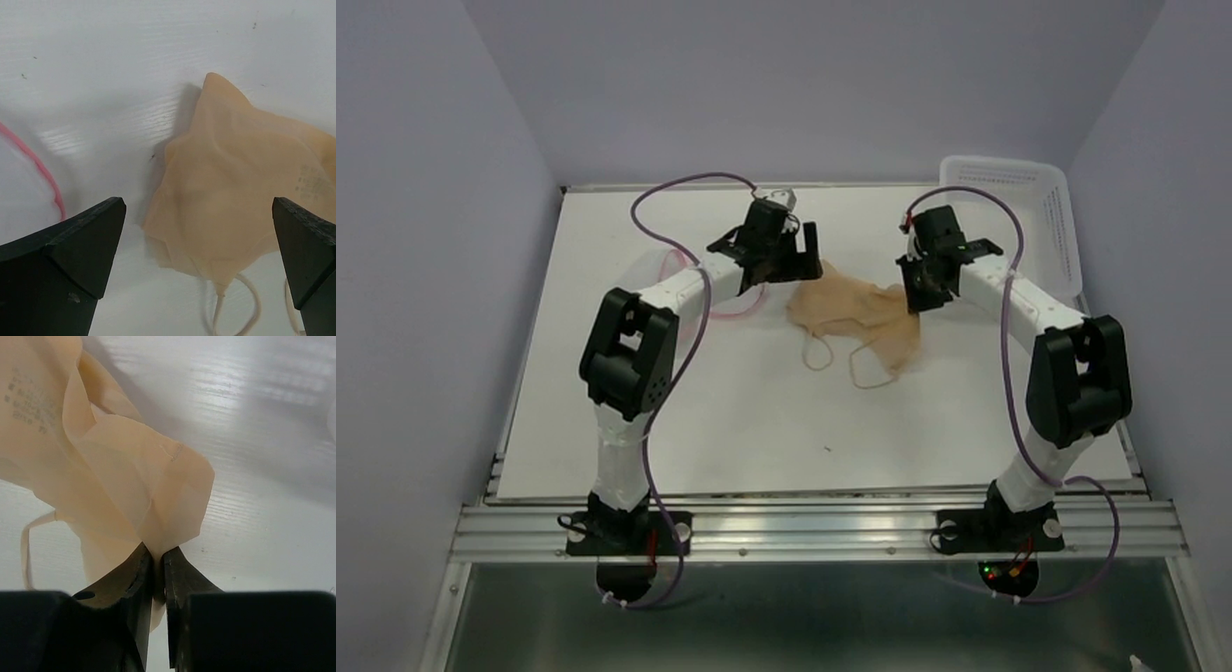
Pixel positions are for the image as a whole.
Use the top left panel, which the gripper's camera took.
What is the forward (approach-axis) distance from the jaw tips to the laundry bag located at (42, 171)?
0.036m
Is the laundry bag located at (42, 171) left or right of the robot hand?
left
